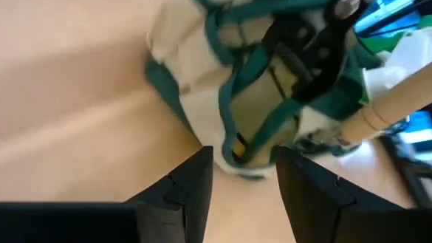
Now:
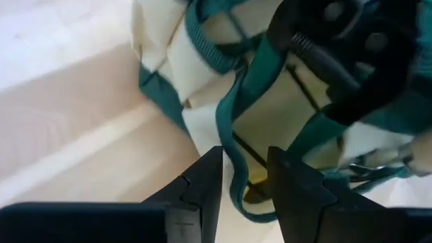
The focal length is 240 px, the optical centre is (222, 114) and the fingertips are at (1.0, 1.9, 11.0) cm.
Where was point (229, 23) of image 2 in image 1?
[235, 31]
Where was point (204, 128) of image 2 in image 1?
[202, 104]
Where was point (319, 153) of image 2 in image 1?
[281, 129]
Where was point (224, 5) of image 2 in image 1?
[235, 20]
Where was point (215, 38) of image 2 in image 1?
[225, 41]
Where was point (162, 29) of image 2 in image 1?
[182, 30]
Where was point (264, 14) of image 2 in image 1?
[260, 30]
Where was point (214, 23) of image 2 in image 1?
[226, 31]
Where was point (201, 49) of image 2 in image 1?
[213, 46]
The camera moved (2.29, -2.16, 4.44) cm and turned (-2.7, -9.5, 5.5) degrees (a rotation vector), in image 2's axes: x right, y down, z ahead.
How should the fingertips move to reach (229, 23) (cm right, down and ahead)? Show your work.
Same point in image 1: (235, 31)
Lens distortion: small
Without the rotation = (235, 31) rotated by (2.7, 9.5, -5.5) degrees = (267, 13)
Shift in x = 267 - 229 = 38 px
Pixels from centre = 267 - 222 = 45 px
Depth = (focal length · move right - pixels from centre · move ahead) / shift = (240 · 2.29 - 45 · 4.44) / 38 = (549.6 - 199.8) / 38 = 349.8 / 38 = 9.2 cm
Right of the camera = (x - centre x) · depth / focal length = (229 - 222) · 9.2 / 240 = 0.3 cm
Down from the camera = (y - centre y) · depth / focal length = (23 - 114) · 9.2 / 240 = -3.5 cm
From the fingertips = (right, down, depth) - fingertips = (0.3, -3.5, 9.2) - (1.0, 1.9, 11.0) = (-0.7, -5.4, -1.8) cm
Is that point where the fingertips would close? no
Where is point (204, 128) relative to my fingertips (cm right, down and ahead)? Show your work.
Same point in image 1: (202, 104)
Lens distortion: small
Without the rotation = (202, 104) rotated by (2.7, 9.5, -5.5) degrees = (240, 93)
Shift in x = 240 - 204 = 36 px
Pixels from centre = 240 - 222 = 18 px
Depth = (focal length · move right - pixels from centre · move ahead) / shift = (240 · 2.29 - 18 · 4.44) / 36 = (549.6 - 79.92) / 36 = 469.68 / 36 = 13.0 cm
Right of the camera = (x - centre x) · depth / focal length = (204 - 222) · 13.0 / 240 = -1.0 cm
Down from the camera = (y - centre y) · depth / focal length = (128 - 114) · 13.0 / 240 = 0.8 cm
From the fingertips = (right, down, depth) - fingertips = (-1.0, 0.8, 13.0) - (1.0, 1.9, 11.0) = (-2.0, -1.1, 2.0) cm
Is that point where the fingertips would close? no
